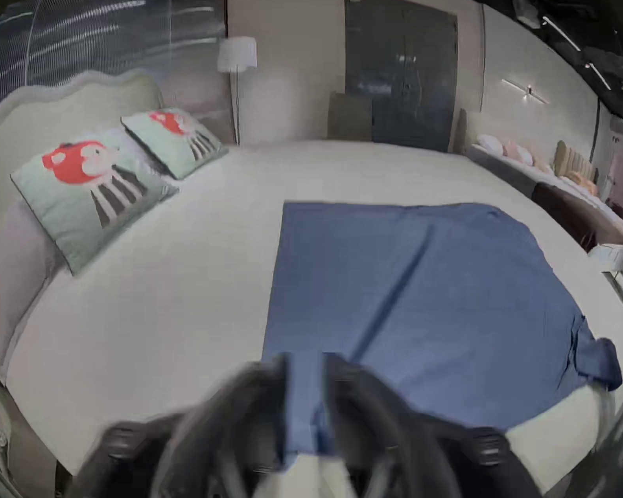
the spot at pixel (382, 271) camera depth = 30.9 centimetres
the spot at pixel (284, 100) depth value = 224.4 centimetres
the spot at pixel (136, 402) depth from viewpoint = 15.1 centimetres
